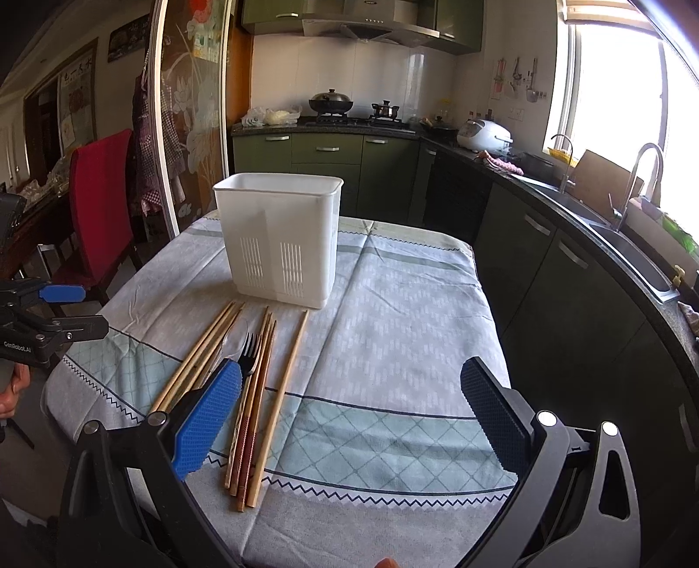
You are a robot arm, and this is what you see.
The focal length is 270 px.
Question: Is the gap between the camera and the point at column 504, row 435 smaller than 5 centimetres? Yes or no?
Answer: No

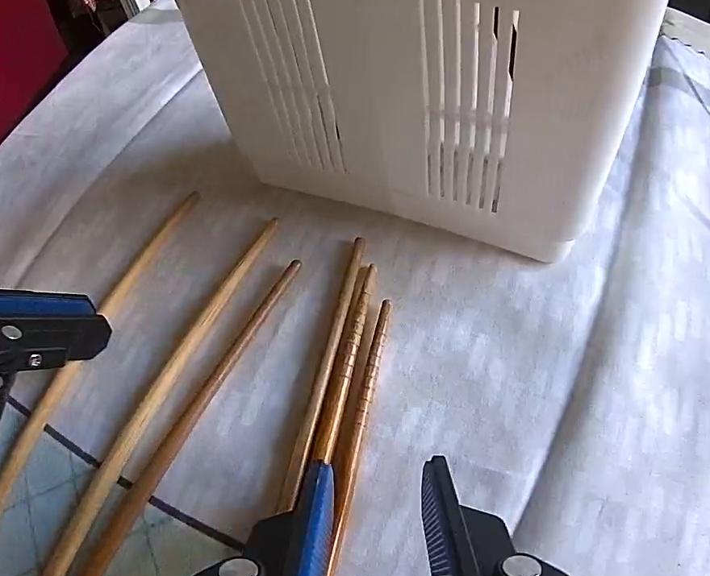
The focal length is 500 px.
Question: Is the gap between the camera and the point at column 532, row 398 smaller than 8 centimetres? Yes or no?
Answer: No

